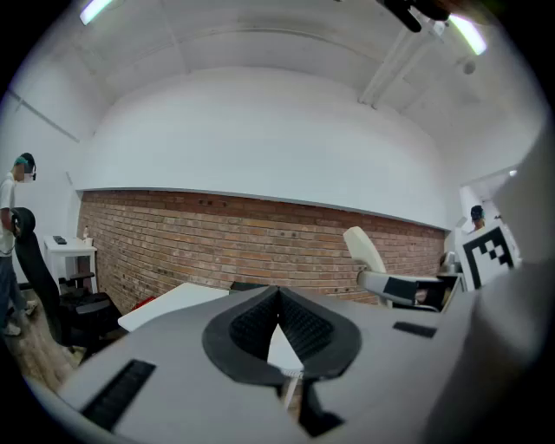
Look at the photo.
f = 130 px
Give me the range from the camera to point (322, 281). -> 94.2 centimeters
Distance of point (168, 284) from the lens? -> 82.5 centimeters
Would point (296, 162) be more than 40 centimeters from the camera in this shot? -> Yes
I need the actual distance from point (345, 118) to point (177, 250), not the on-screen one. -> 187.4 centimeters
